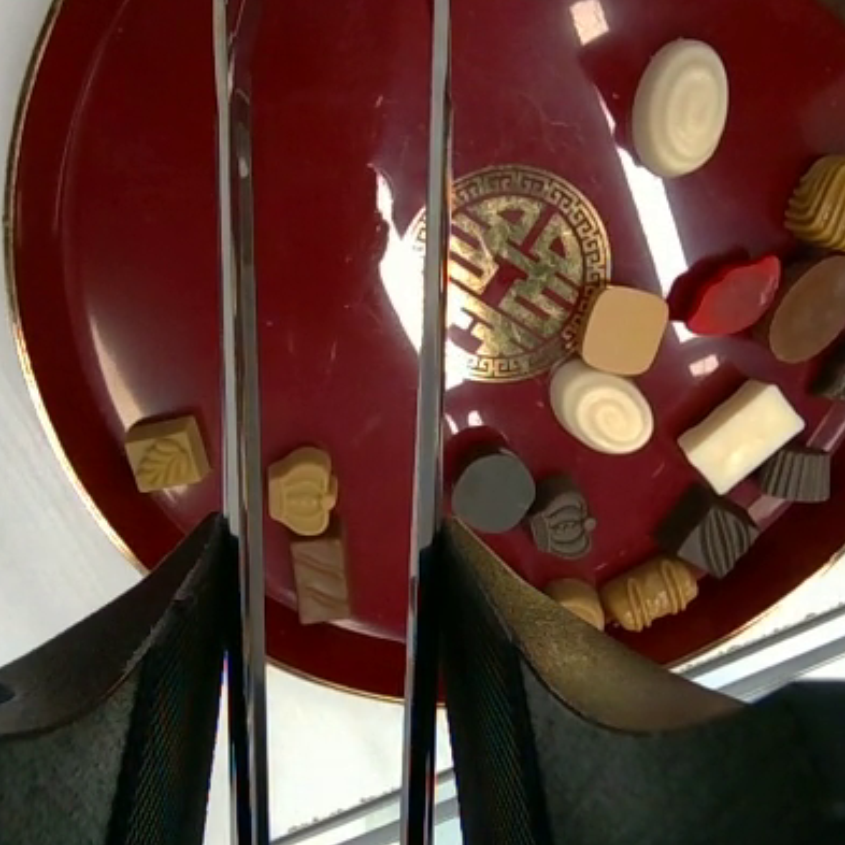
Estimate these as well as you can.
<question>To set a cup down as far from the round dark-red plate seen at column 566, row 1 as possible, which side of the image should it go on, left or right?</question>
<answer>left</answer>
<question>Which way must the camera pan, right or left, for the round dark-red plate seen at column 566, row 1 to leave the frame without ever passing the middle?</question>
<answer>left</answer>
